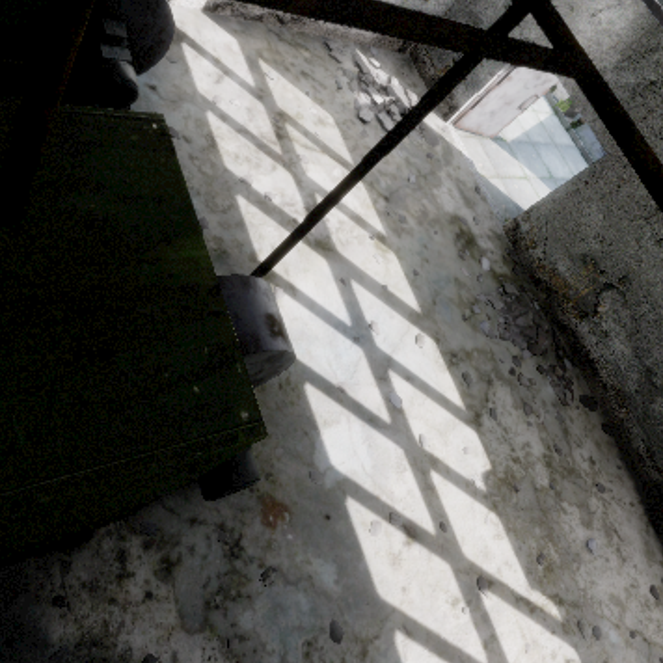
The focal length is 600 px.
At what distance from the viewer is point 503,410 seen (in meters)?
8.81

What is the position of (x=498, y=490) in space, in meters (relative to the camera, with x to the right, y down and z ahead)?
(2.10, 1.95, 8.11)

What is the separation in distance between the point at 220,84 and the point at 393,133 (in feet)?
15.7

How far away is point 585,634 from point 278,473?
4409mm

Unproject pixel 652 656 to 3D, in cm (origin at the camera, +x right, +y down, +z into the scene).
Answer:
(403, 401, 845)

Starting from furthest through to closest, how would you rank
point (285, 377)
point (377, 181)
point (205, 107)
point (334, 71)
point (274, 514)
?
1. point (334, 71)
2. point (377, 181)
3. point (205, 107)
4. point (285, 377)
5. point (274, 514)

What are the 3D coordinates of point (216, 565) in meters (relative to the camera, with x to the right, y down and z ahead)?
(-1.06, 2.06, 5.72)

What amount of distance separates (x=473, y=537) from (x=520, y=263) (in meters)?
5.06

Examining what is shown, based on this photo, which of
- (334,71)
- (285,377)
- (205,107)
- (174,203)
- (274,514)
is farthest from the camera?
(334,71)

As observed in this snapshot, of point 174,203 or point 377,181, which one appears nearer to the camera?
point 174,203

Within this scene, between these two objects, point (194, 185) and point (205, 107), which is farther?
point (205, 107)

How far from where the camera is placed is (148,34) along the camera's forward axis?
6128 millimetres

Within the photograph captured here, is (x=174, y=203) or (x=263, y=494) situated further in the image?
(x=263, y=494)

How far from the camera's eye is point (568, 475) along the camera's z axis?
29.5 feet

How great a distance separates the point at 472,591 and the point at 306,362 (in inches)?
123

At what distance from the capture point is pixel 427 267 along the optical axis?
30.2ft

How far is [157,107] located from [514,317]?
636cm

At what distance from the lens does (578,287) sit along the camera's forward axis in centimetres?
1001

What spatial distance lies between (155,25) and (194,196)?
204 cm

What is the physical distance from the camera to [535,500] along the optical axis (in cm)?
842

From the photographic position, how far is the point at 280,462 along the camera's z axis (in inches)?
255

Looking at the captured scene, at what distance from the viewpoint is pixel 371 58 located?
1078 centimetres

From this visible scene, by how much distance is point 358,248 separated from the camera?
850 centimetres
